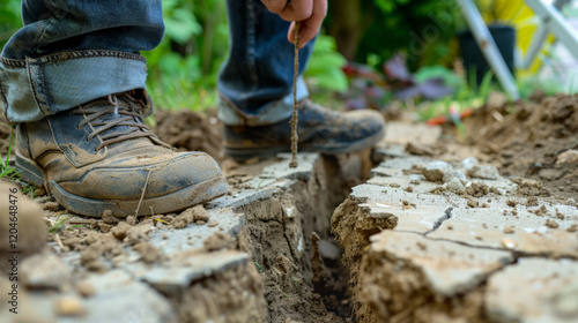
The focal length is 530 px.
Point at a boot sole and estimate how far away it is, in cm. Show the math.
Pixel: (123, 204)
Endpoints: (21, 177), (222, 195)
Size in the image = sqrt((222 - 21)^2 + (195 - 177)^2) = 202 px
Real size: about 24.8 cm
Distance from the camera = focal length * real size / size in the image = 530 * 24.8 / 202 = 65.1 cm
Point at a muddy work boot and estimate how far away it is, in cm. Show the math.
Pixel: (113, 162)
Endpoints: (19, 141), (224, 185)
Size in the image = sqrt((224 - 19)^2 + (185 - 141)^2) = 210 px
Real size: about 26.4 cm
Distance from the camera = focal length * real size / size in the image = 530 * 26.4 / 210 = 66.6 cm
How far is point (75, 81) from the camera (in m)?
0.666
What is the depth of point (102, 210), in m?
0.654
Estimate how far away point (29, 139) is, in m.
0.705
